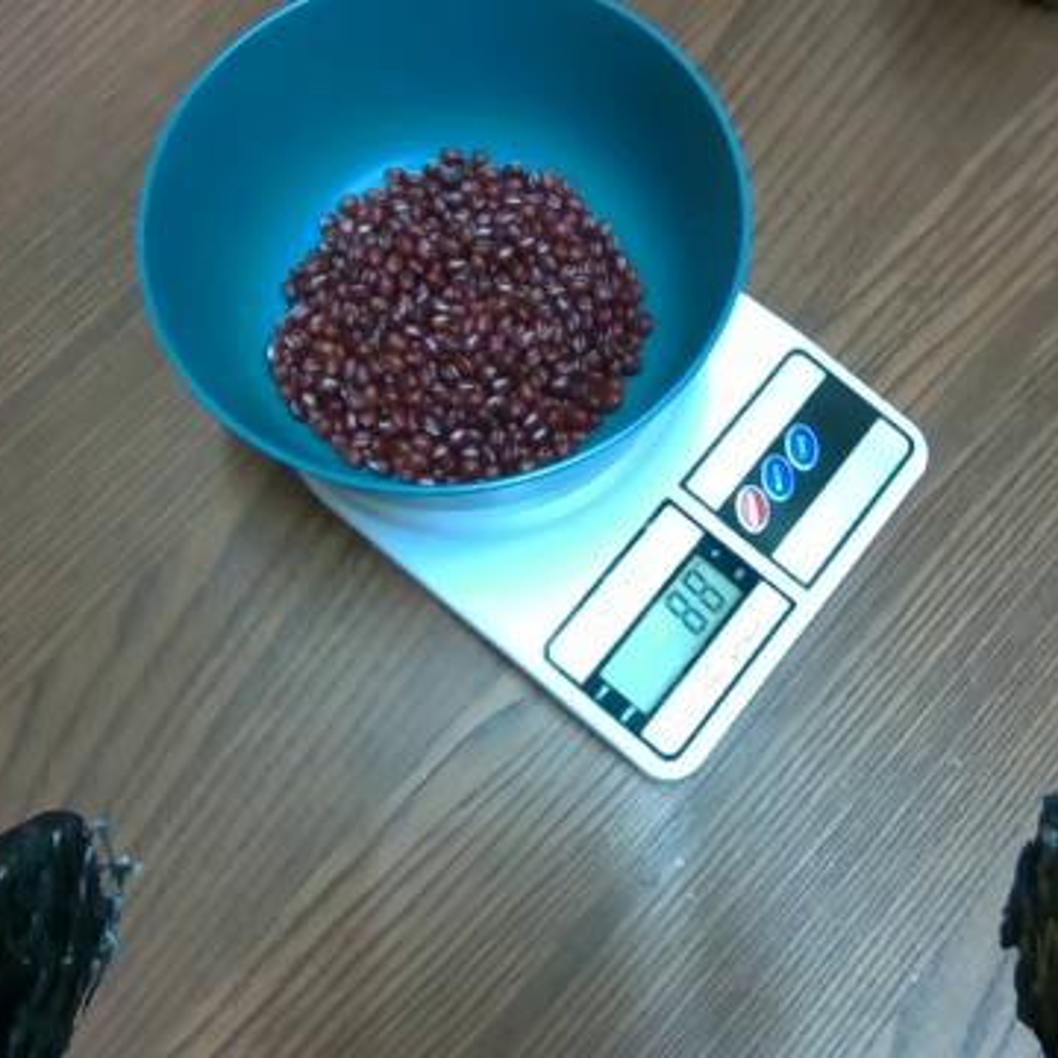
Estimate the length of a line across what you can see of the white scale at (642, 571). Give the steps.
Physical size: about 14.9 cm
Opposite edges: (489, 638), (765, 313)
Size in the image = sqrt((765 - 489)^2 + (638 - 313)^2) = 426 px
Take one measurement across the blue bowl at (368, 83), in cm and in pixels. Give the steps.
Physical size: about 16.4 cm
Opposite edges: (139, 246), (747, 246)
Size in the image = 747 - 139 = 608 px
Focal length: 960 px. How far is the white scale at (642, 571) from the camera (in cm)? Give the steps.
Depth = focal length * physical size / size in the image = 960 * 14.9 / 426 = 33.6 cm
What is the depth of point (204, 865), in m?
0.31
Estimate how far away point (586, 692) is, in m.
0.30
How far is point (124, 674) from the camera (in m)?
0.33
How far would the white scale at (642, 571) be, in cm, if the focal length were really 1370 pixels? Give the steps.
Depth = focal length * physical size / size in the image = 1370 * 14.9 / 426 = 47.9 cm
